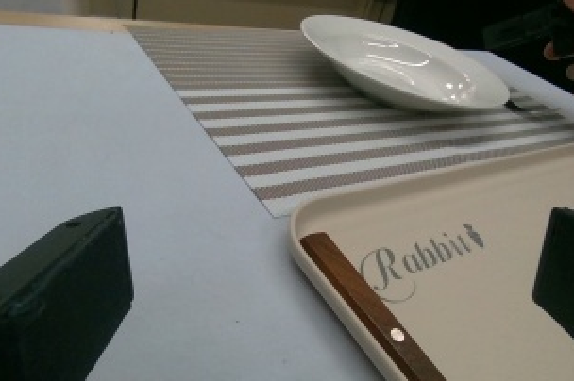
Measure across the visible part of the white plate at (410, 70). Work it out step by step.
Real size ≈ 18.9 cm
Edges: (306, 37), (505, 103)
Apparent size = √((505 - 306)² + (103 - 37)²) = 210 px
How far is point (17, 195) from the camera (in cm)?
19.3
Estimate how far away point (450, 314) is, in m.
0.196
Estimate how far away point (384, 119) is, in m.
0.361
